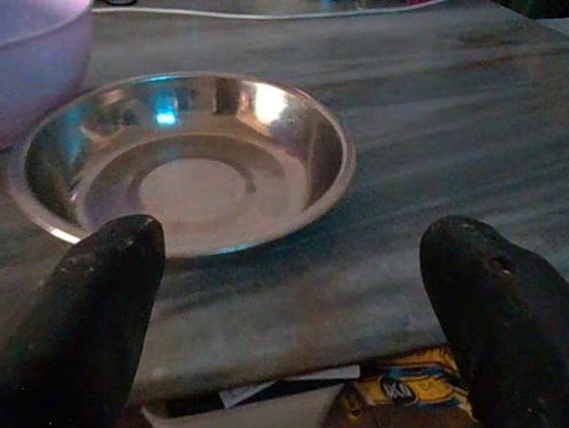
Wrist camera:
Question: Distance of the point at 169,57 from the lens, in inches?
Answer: 13.7 inches

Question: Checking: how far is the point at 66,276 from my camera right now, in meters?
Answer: 0.068 meters

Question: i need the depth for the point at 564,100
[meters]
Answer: 0.310 meters

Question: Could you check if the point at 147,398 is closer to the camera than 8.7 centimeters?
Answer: no

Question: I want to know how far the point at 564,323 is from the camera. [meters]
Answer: 0.063 meters

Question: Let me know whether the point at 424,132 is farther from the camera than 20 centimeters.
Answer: yes

